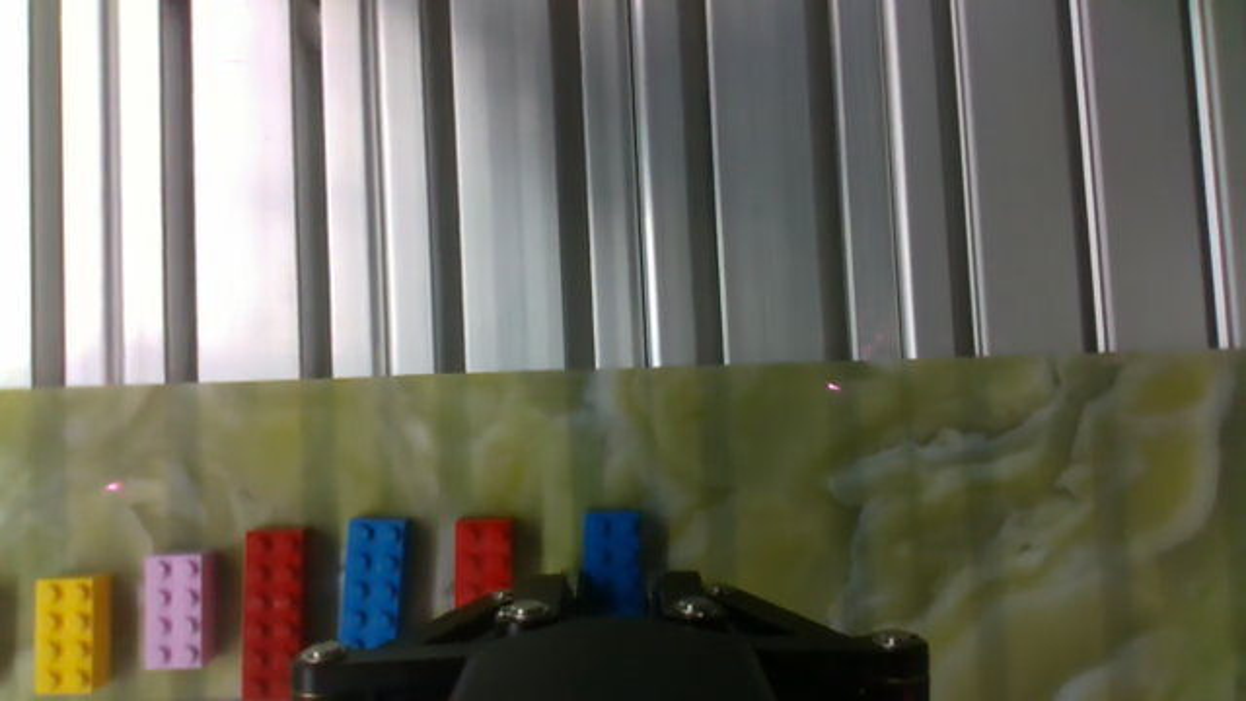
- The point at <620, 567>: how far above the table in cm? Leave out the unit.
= 4
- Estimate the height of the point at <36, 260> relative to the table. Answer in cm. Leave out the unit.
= 0
